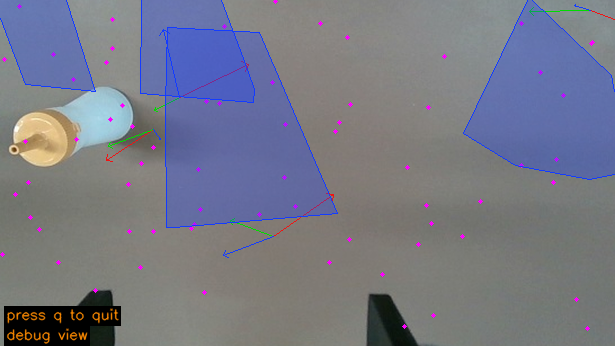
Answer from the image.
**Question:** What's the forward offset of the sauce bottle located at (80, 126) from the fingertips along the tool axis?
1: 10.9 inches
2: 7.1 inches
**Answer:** 1

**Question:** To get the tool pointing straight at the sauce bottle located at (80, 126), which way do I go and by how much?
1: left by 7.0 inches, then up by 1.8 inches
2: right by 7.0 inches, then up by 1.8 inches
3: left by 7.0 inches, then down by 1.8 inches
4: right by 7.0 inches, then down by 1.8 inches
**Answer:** 1

